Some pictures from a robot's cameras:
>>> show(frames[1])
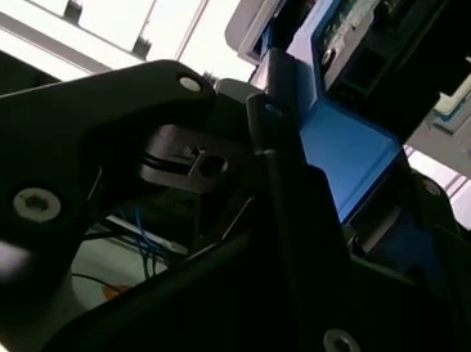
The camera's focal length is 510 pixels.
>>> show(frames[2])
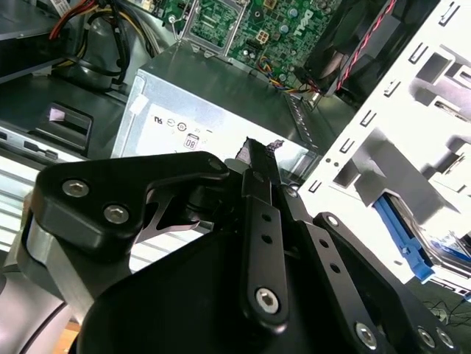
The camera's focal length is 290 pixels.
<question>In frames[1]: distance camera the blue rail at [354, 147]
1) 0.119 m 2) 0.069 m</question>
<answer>1</answer>
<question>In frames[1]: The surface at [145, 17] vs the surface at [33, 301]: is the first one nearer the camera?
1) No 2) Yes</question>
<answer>1</answer>
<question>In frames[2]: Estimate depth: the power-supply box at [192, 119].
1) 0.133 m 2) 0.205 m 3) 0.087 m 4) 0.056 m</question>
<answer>2</answer>
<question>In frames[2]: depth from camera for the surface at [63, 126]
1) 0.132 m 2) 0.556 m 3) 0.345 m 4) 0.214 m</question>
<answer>4</answer>
